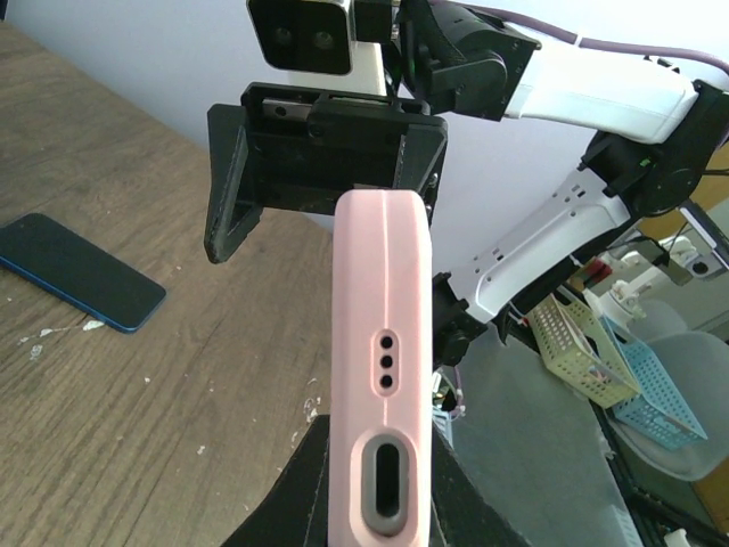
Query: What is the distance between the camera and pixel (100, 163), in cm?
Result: 55.2 cm
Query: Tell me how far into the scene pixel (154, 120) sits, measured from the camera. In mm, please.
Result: 698 mm
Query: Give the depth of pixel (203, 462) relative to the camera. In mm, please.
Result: 367 mm
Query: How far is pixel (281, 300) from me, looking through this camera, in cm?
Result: 57.5 cm
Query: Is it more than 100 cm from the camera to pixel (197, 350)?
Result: no
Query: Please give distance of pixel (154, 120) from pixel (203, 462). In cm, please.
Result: 55.7 cm
